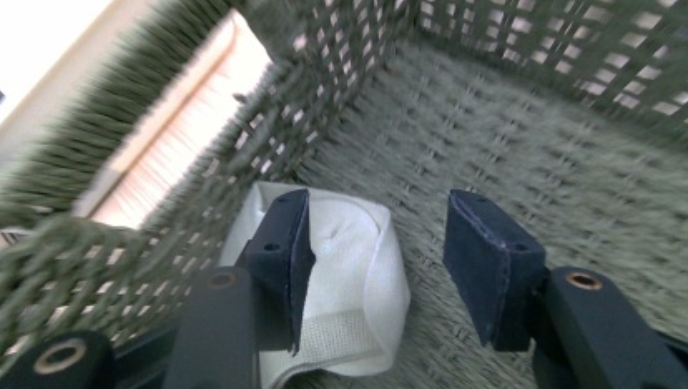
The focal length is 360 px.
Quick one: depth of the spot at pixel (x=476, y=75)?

18.6 centimetres

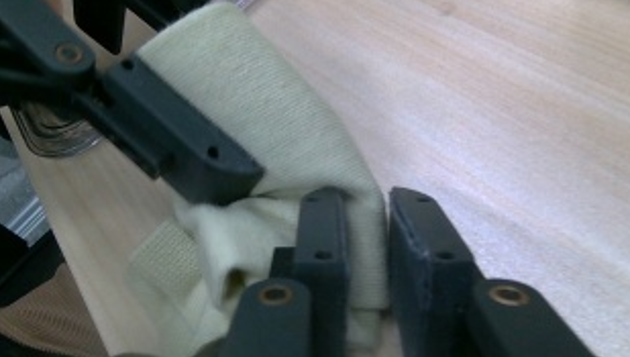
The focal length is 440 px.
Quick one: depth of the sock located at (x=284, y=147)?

9.8 centimetres

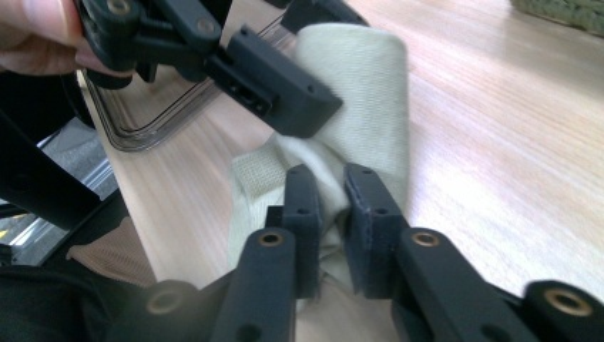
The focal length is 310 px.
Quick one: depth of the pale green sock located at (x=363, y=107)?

9.4 centimetres

